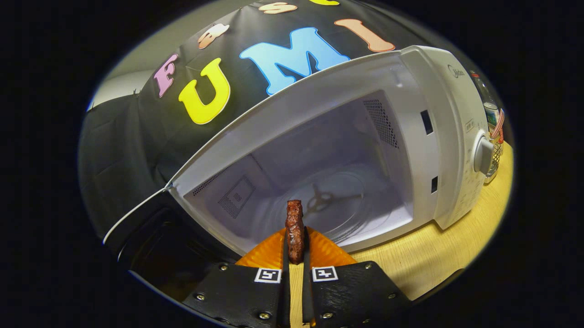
The surface at (x=167, y=171) lies at roughly 0.623 m from the camera.
The surface at (x=331, y=264) lies at roughly 0.074 m from the camera.
The surface at (x=297, y=58) lies at roughly 0.397 m from the camera.
The surface at (x=282, y=88) lies at roughly 0.462 m from the camera.
The surface at (x=320, y=223) lies at roughly 0.220 m from the camera.
The surface at (x=209, y=225) lies at roughly 0.181 m from the camera.
